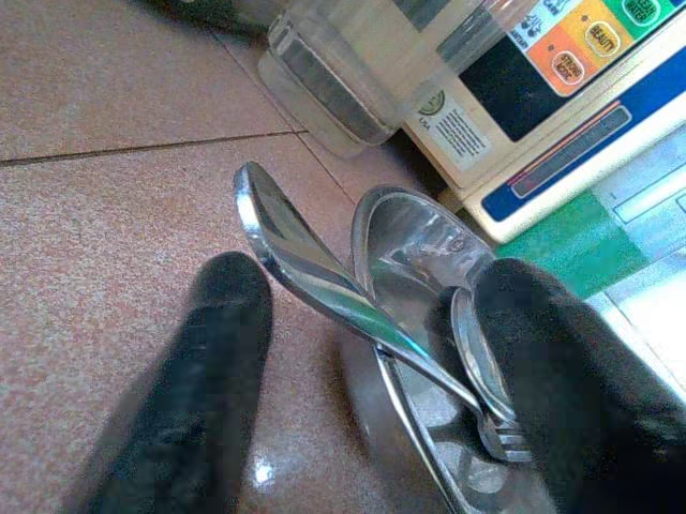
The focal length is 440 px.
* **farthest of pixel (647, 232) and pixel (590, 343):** pixel (647, 232)
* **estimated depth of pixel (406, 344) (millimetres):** 90
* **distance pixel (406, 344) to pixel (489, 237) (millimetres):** 206
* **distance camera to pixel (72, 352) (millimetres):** 84
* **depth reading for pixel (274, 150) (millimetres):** 188
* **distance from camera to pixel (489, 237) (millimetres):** 277
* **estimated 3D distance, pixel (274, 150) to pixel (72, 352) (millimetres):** 125
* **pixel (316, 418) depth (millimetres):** 117
